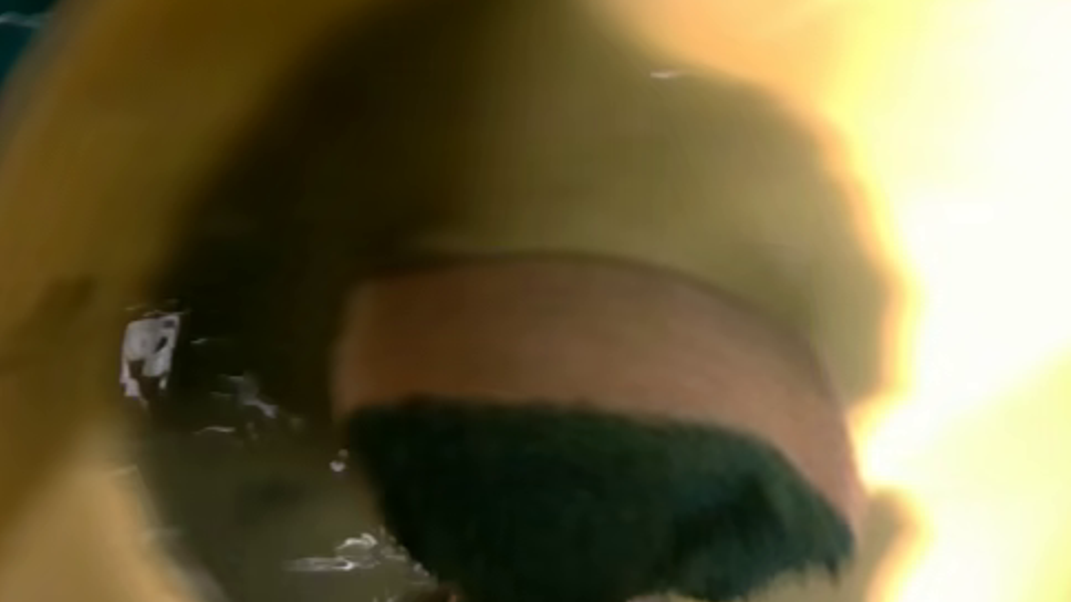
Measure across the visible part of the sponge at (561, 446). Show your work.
Real span ≈ 5.2 cm
Edges: (396, 537), (778, 328)
Apparent span = sqrt((778 - 396)^2 + (537 - 328)^2) = 435 px
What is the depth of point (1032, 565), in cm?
10.8
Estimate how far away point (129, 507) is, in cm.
9.1
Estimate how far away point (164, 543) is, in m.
0.095
